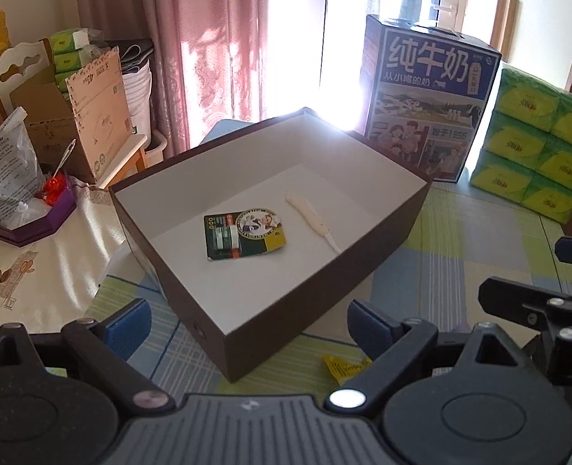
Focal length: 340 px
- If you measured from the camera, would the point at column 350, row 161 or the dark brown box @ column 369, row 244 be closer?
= dark brown box @ column 369, row 244
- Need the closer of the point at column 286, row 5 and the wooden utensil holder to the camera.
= not visible
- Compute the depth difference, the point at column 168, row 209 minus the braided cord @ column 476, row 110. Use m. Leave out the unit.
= not in frame
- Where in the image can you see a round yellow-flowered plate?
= can't see any round yellow-flowered plate
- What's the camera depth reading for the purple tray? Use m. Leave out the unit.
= 0.743
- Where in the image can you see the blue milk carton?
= column 428, row 100
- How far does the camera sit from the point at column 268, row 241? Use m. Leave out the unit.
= 0.456
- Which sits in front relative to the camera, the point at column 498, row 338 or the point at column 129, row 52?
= point at column 498, row 338
